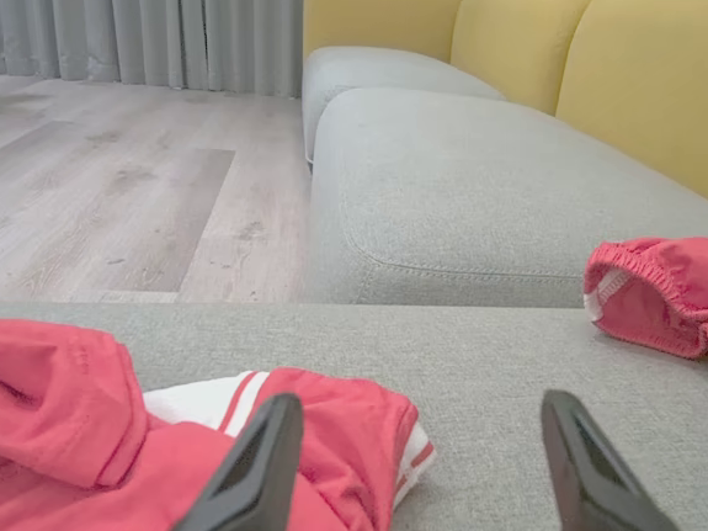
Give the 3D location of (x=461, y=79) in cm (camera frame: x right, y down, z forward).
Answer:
(32.8, -55.3, 189.3)

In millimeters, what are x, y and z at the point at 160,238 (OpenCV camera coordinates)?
(-439, -56, 1462)

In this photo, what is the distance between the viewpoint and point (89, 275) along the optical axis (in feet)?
4.10

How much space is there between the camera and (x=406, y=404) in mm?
213

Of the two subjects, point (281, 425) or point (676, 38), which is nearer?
point (281, 425)

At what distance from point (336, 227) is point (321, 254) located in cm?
3.9

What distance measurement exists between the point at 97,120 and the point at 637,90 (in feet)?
6.81

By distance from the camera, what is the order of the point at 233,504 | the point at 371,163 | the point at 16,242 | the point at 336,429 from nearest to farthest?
the point at 233,504, the point at 336,429, the point at 371,163, the point at 16,242

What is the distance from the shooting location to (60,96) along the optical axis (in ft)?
9.66

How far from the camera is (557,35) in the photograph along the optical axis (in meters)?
1.57

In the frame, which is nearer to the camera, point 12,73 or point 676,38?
point 676,38

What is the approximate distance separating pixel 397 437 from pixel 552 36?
5.272 ft

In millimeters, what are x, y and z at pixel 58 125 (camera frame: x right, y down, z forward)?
(-1089, -510, 2453)

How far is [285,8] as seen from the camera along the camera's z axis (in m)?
3.38

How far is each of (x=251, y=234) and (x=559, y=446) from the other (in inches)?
57.67

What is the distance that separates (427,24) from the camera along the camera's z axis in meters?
2.62

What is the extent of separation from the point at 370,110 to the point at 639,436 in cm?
99.3

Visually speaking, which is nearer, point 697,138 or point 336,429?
point 336,429

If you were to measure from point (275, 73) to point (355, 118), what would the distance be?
250.3 cm

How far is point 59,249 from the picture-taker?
1365mm

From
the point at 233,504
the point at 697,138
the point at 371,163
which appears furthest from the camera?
the point at 697,138

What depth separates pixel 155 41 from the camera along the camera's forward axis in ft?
11.07

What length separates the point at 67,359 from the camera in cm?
20.8
